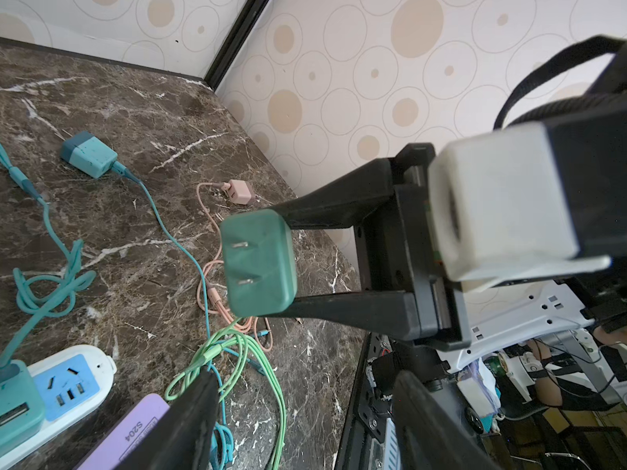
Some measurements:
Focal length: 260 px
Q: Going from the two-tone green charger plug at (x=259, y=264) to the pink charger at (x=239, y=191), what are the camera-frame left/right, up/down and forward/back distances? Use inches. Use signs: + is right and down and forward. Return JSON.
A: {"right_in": -4.1, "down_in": -3.5, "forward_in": 15.5}
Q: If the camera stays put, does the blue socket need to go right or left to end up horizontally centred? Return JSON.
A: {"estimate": "right"}
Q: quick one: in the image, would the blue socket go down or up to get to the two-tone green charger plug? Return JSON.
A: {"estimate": "up"}
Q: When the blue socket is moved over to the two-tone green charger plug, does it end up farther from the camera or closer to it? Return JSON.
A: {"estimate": "closer"}
